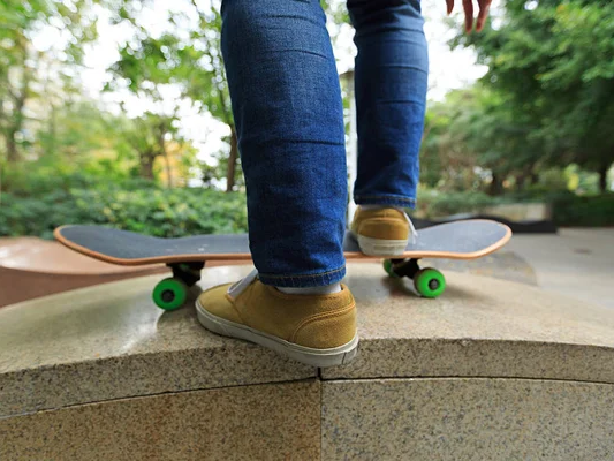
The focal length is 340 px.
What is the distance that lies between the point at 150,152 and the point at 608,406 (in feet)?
22.5

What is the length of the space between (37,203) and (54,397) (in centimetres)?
580

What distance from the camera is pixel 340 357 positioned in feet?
2.42

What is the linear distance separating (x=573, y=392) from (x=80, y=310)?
1.56 m

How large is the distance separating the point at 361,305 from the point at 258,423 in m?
0.48

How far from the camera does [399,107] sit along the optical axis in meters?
1.07

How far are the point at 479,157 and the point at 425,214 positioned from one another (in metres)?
3.75

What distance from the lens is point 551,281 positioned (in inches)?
129

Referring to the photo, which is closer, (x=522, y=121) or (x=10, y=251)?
(x=10, y=251)

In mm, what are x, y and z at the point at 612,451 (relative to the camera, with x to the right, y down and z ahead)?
(805, 582, 907)

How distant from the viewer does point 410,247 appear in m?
1.26

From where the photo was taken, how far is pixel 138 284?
5.56 ft

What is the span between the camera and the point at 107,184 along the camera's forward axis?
5.89m

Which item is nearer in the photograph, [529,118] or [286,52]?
[286,52]

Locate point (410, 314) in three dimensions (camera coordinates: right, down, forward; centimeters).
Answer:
(32, 26, 107)

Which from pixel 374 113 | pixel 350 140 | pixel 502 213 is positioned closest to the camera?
pixel 374 113

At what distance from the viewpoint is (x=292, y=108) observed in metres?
0.66

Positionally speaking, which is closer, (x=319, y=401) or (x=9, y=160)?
(x=319, y=401)

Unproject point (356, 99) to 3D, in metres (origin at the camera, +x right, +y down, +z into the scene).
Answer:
(0.16, -0.43, 1.14)

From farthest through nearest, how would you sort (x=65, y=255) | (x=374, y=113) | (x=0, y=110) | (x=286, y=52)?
(x=0, y=110)
(x=65, y=255)
(x=374, y=113)
(x=286, y=52)

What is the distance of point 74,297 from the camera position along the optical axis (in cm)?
149

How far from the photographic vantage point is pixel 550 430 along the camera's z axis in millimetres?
906

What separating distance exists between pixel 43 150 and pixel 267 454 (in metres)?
8.70
